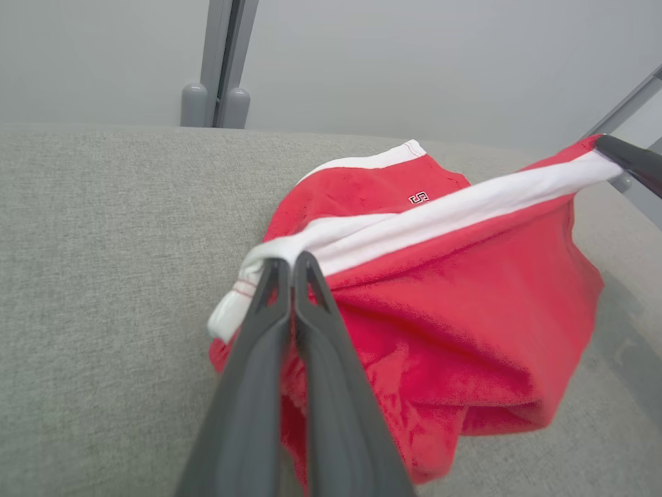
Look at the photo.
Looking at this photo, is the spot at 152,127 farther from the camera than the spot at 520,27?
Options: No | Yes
No
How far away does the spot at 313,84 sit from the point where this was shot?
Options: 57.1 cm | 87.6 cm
57.1 cm
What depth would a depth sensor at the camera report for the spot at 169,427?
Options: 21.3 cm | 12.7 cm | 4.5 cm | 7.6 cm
12.7 cm
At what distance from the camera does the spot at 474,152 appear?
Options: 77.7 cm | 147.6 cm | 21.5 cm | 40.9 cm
40.9 cm
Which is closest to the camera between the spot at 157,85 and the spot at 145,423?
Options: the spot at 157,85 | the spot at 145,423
the spot at 145,423
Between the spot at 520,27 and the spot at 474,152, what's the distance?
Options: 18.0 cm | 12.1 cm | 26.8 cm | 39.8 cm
39.8 cm
